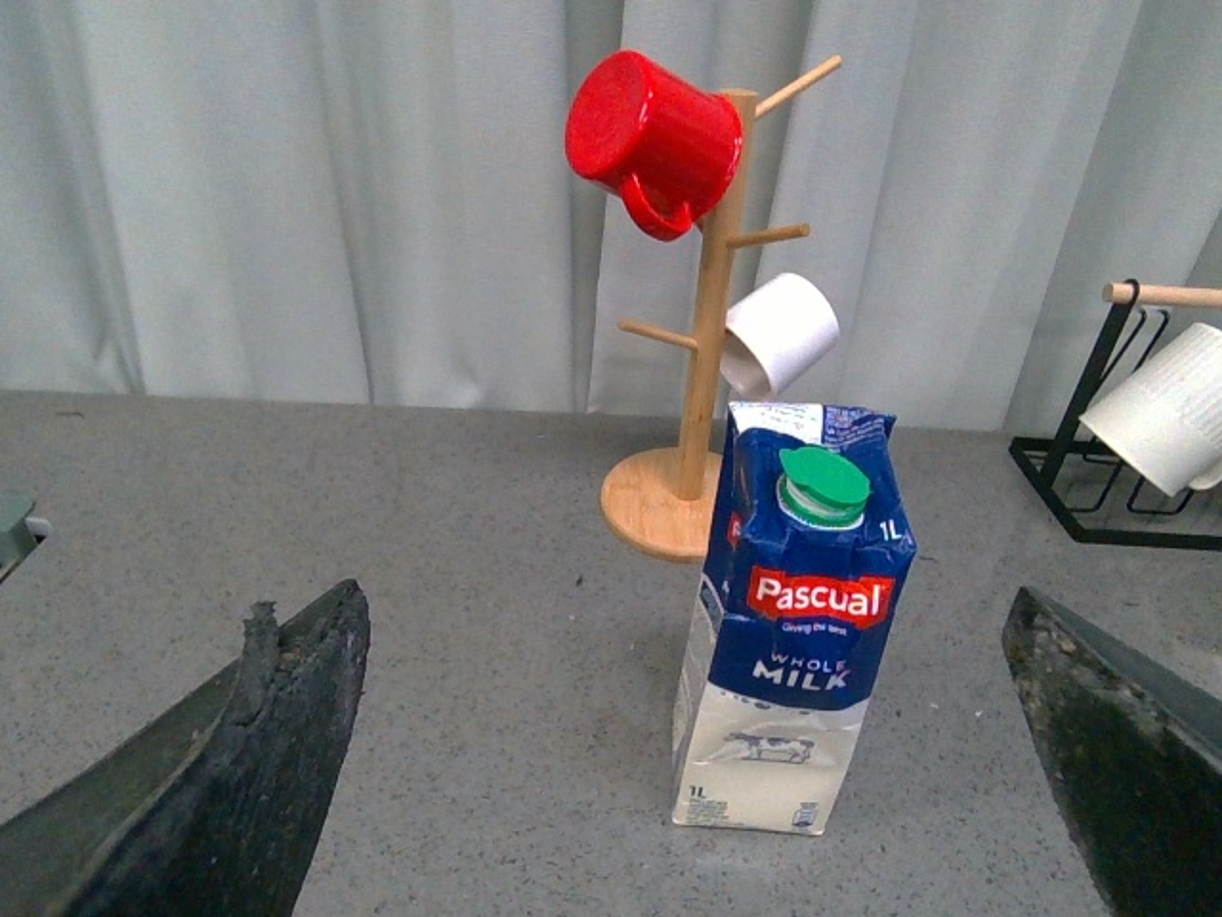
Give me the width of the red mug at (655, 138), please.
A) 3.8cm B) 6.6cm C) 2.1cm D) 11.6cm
B
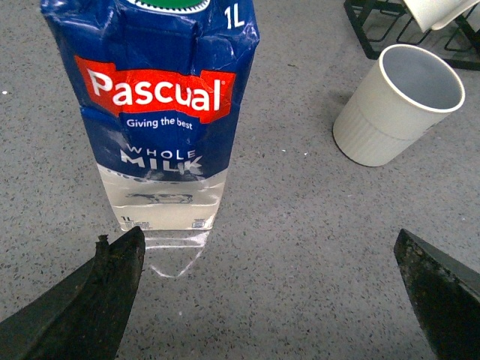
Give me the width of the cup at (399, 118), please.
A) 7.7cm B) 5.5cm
A
